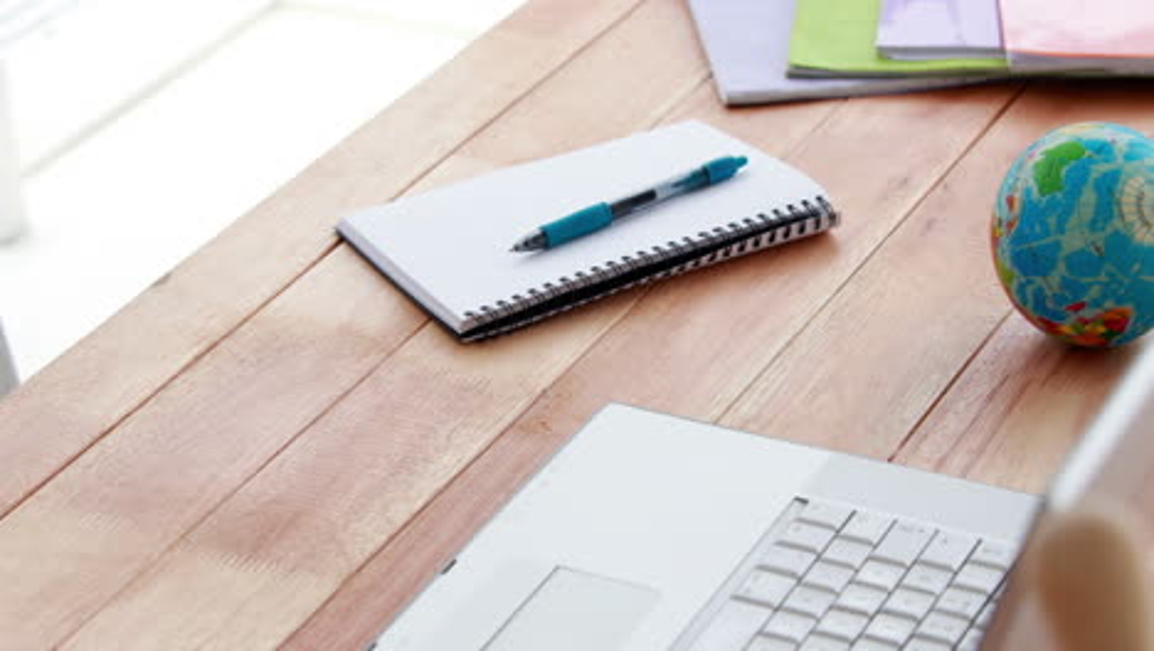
1. Estimate the distance that separates the spiral notebook located at 590,265 and the spiral wire binding located at 654,265.
It's about 0.03 meters.
2. Where along the depth axis is the spiral wire binding located at 654,265, counting from the camera?
Roughly 1.23 meters.
3. Where along the depth axis is the blue pen located at 627,205, counting from the camera?
Somewhere near 1.25 meters.
4. How far does the spiral notebook located at 590,265 lie from the point of view of this shot?
Estimated at 1.22 meters.
5. Camera distance of point 1014,208?
Approximately 1.14 meters.
